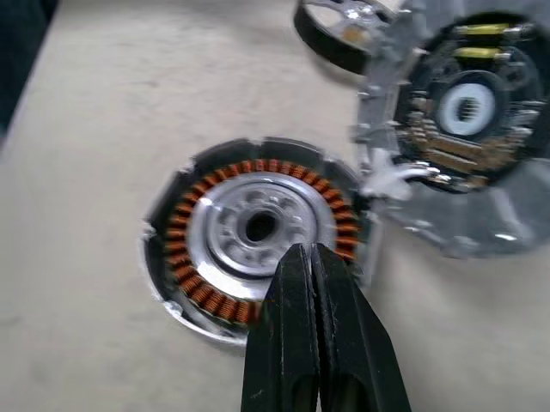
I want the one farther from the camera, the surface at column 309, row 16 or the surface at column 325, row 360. The surface at column 309, row 16
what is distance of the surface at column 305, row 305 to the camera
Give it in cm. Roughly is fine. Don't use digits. Seven centimetres
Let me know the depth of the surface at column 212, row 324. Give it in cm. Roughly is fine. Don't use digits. Thirteen centimetres
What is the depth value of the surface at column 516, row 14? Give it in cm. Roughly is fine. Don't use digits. Ten centimetres
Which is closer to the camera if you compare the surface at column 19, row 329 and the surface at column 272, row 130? The surface at column 19, row 329
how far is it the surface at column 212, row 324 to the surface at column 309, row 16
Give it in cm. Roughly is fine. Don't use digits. Twenty centimetres
